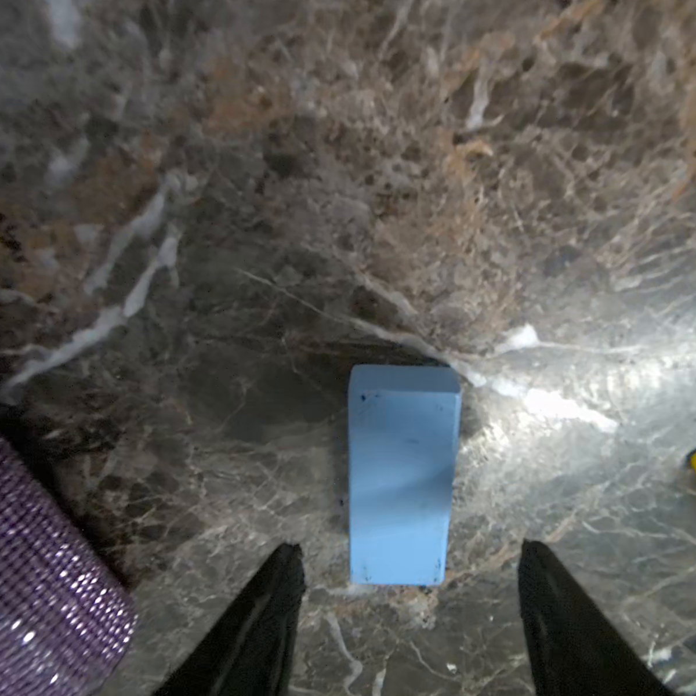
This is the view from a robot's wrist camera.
- planar fingertip move to the blue block near (404, 402): left 0.0 inches, up 1.2 inches
- the blue block near (404, 402) forward separation from the fingertips along the gripper's pointing direction: 0.7 inches
